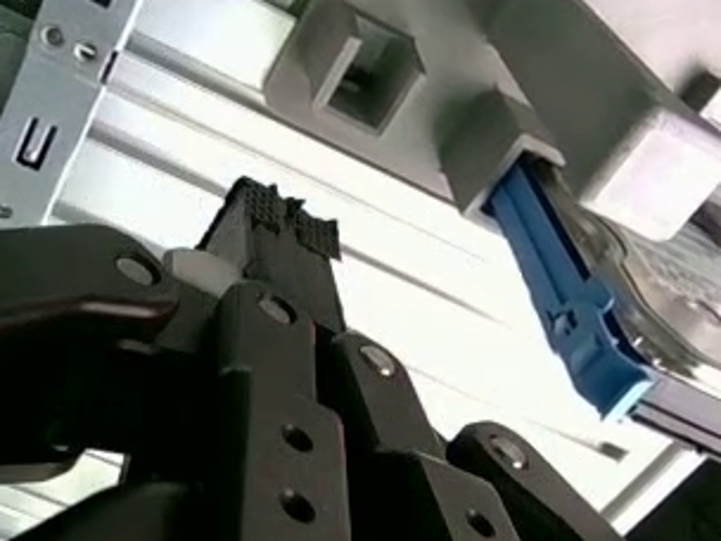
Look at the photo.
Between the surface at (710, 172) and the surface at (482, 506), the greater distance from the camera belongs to the surface at (710, 172).
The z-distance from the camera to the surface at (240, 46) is 0.36 metres.
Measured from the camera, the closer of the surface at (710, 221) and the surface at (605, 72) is the surface at (605, 72).
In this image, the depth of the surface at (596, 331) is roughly 0.26 metres.
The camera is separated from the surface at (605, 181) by 0.23 metres.
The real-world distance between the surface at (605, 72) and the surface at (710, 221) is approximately 0.14 metres.
